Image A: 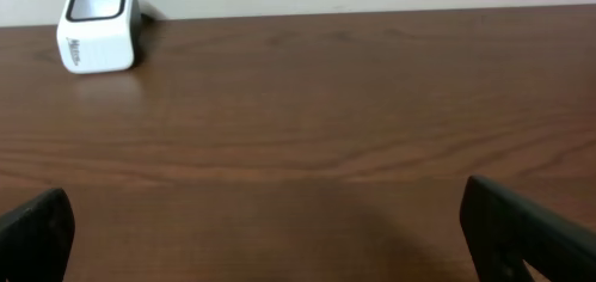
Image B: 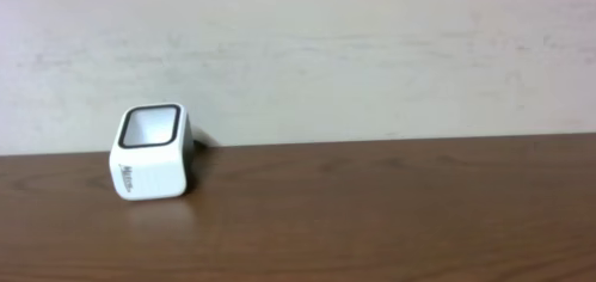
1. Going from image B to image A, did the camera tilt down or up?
down
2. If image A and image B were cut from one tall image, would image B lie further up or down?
up
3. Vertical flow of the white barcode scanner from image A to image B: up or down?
down
